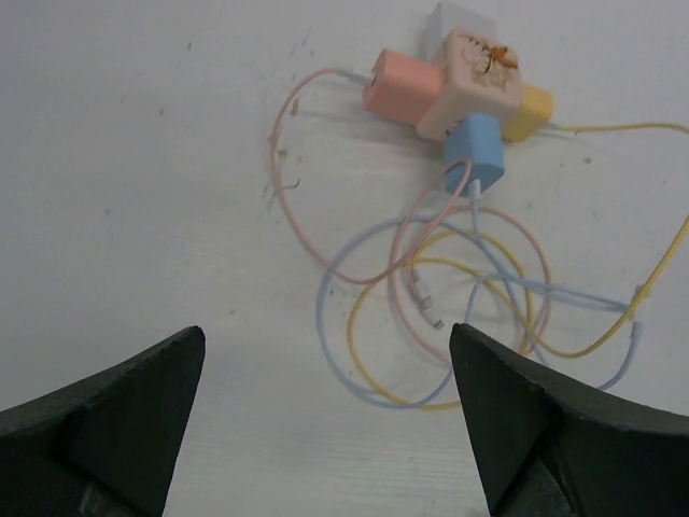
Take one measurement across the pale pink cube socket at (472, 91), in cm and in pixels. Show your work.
Real size ≈ 5.6 cm
Edge pixels: (444, 84), (522, 104)
Apparent size = √((522 - 444)² + (104 - 84)²) = 81 px
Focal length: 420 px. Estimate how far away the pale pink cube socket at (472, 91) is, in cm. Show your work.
Depth = focal length · real size / apparent size = 420 · 5.6 / 81 = 29.0 cm
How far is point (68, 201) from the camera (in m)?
0.32
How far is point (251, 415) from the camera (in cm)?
31.1
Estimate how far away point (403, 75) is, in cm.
27.4
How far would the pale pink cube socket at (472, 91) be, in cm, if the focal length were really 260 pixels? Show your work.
Depth = focal length · real size / apparent size = 260 · 5.6 / 81 = 18.0 cm
